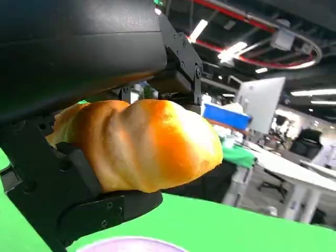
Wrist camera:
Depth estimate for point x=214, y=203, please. 19.2 inches
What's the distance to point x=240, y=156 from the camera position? 35.8 inches
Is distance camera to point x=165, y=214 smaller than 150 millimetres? no
